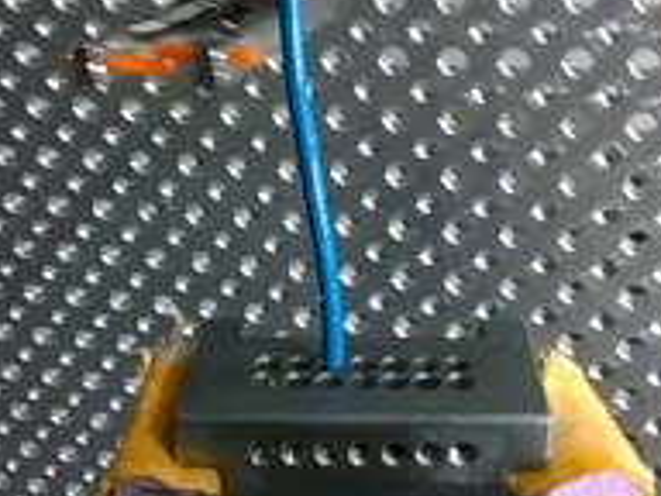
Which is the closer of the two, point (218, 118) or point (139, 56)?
point (139, 56)

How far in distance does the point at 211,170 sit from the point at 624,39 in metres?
0.153

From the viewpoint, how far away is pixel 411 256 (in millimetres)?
371

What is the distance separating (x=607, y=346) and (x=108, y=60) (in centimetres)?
23.0

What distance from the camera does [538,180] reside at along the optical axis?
13.57 inches

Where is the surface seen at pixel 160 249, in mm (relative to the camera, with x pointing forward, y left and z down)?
(406, 67, 1)

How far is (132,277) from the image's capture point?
1.360ft

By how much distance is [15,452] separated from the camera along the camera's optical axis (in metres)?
0.476

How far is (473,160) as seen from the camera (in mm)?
349

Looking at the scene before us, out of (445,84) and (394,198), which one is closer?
(445,84)

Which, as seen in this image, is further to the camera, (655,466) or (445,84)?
(655,466)

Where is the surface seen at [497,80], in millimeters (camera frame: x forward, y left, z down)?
(335, -54, -54)

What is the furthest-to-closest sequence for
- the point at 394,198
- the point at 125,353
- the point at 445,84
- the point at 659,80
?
the point at 125,353 → the point at 394,198 → the point at 445,84 → the point at 659,80

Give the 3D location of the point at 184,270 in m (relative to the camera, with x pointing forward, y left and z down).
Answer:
(0.405, 0.057, 0.009)

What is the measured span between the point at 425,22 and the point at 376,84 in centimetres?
2.6

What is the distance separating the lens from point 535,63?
32.9 cm

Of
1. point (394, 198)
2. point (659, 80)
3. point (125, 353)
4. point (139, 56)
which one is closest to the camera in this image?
point (139, 56)

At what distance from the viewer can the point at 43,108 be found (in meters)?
0.399

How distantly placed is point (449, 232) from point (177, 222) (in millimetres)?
106

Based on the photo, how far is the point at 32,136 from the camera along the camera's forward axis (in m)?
0.401

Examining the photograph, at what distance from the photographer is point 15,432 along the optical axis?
471mm

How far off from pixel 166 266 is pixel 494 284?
13.0 cm

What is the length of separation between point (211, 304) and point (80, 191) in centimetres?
6.7
